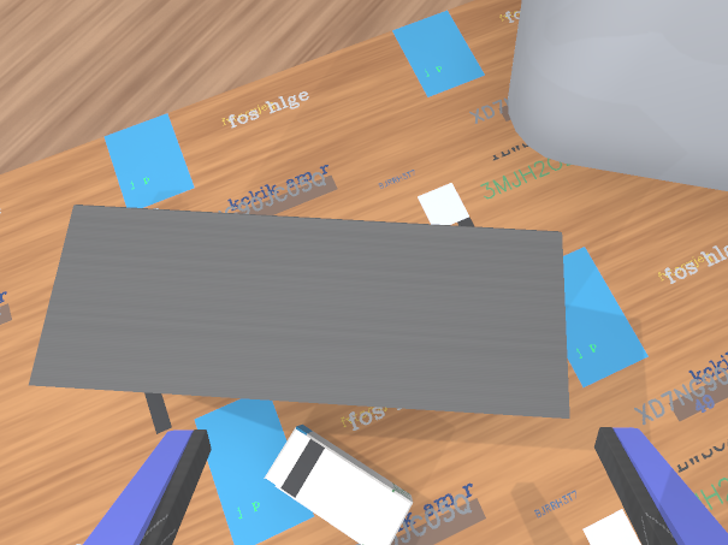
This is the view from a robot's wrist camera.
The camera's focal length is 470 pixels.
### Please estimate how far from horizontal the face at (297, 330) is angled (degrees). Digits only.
0

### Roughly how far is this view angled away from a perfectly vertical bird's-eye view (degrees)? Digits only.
15

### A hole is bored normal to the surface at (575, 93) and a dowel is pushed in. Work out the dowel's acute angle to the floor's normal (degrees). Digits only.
90

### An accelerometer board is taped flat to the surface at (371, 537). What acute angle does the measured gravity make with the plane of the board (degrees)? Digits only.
90

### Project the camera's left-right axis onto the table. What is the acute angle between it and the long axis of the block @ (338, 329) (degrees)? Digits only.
4

